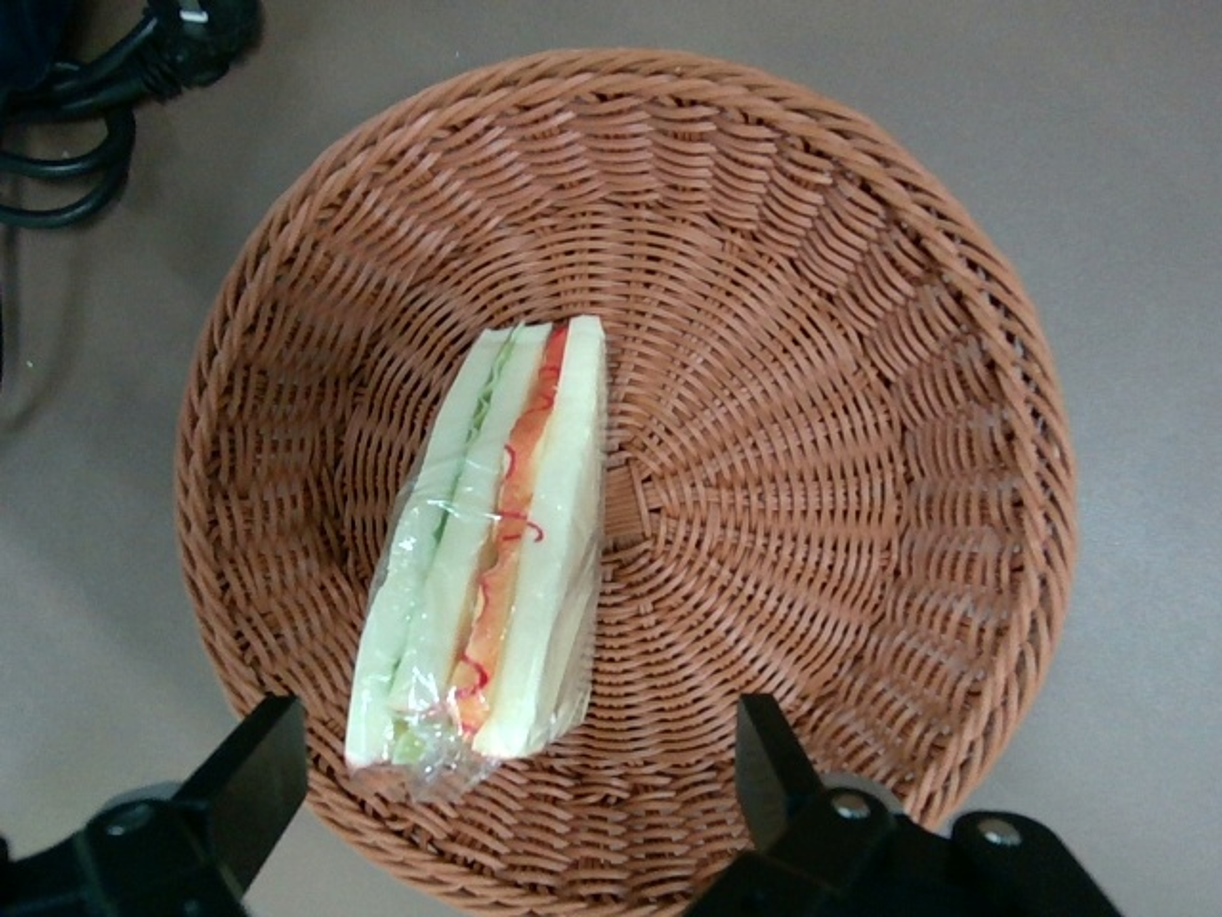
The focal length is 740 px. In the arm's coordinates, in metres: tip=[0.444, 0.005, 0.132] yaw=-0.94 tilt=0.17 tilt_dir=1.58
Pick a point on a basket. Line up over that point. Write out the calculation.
Basket: pixel (842, 469)
Where the gripper would land: (624, 586)
Error right in the image ≈ 0.078 m
Error up in the image ≈ 0.044 m
Image right, in the arm's axes = (cos(yaw), sin(yaw)) = (cos(-0.94), sin(-0.94)) = (0.590, -0.808)
Image up, in the arm's axes = (-sin(yaw), cos(yaw)) = (0.808, 0.590)
Move = error right × image right + error up × image up = 0.078 × (0.590, -0.808) + 0.044 × (0.808, 0.590) = (0.082, -0.037) m
New position = tip + move = (0.444, 0.005) + (0.082, -0.037) = (0.526, -0.032) m
Distance to move = √(0.082² + (-0.037)²) = 0.090 m
Lined up already (within 0.02 m)? 0.090 ≥ 0.02, so no
